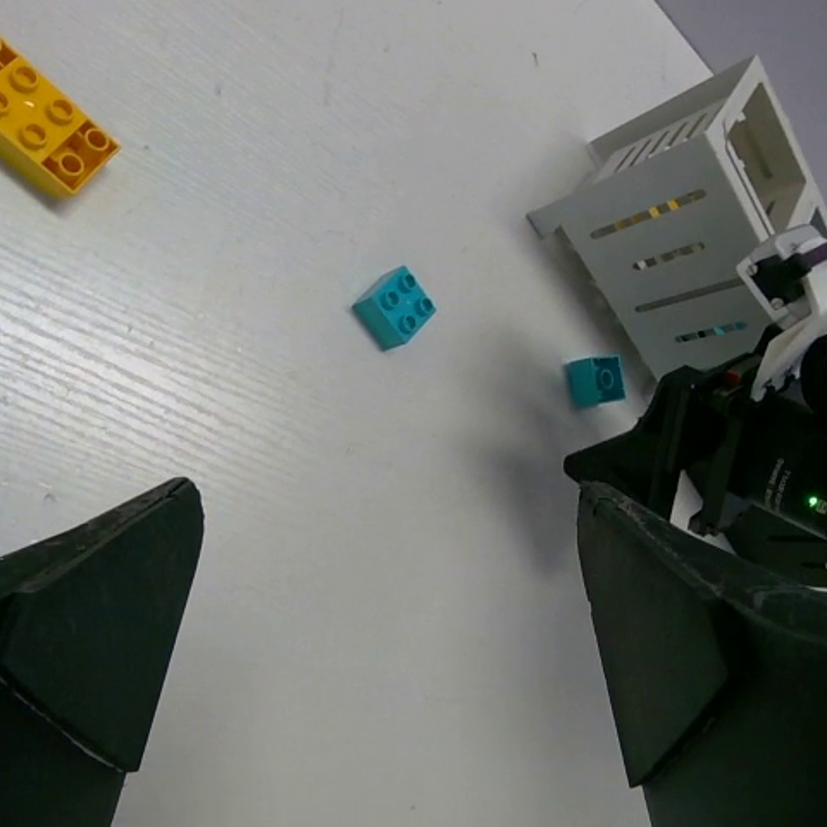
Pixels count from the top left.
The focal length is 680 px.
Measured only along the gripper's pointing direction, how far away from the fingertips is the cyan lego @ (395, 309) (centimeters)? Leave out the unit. 19.2
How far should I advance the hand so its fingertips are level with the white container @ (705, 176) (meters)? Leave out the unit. 0.264
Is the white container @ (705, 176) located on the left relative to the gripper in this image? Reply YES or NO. NO
